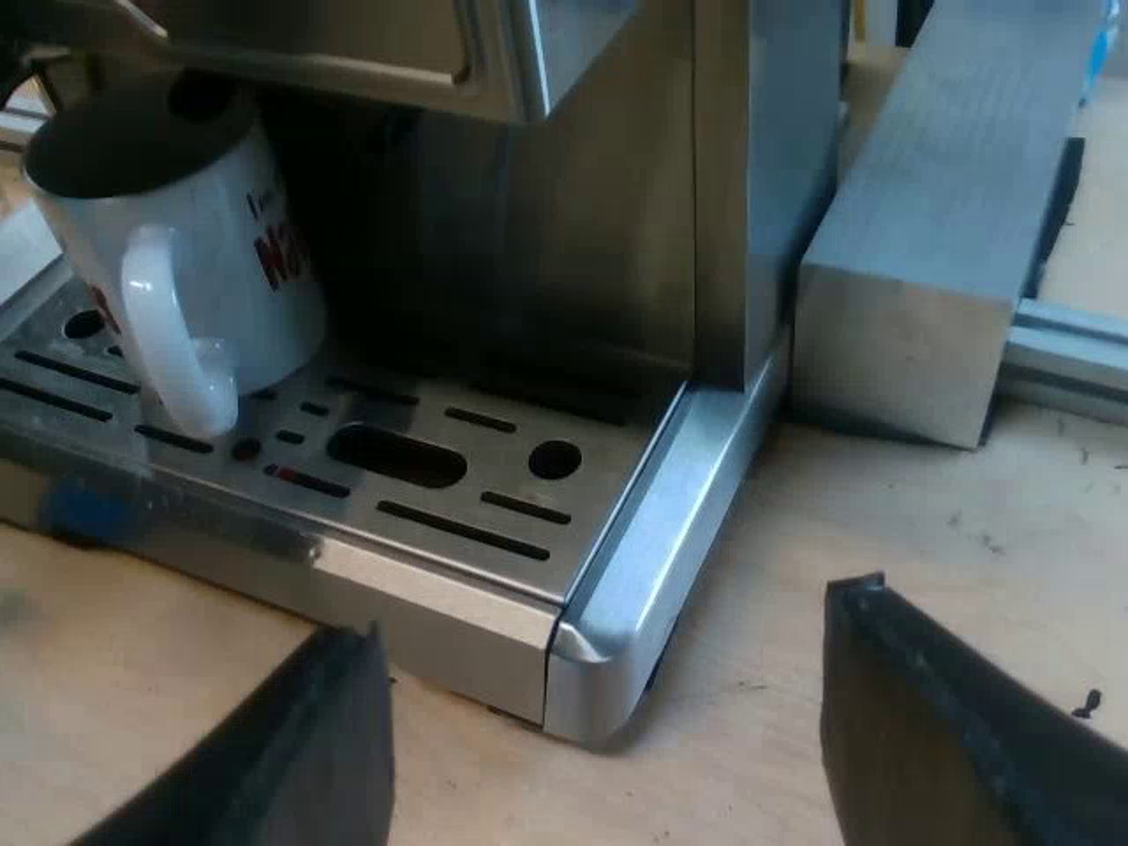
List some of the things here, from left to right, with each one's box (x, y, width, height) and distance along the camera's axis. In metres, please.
- silver espresso machine: [0, 0, 842, 744], 0.386 m
- white mug: [25, 72, 301, 367], 0.348 m
- rectangular metal bar: [795, 0, 310, 448], 0.392 m

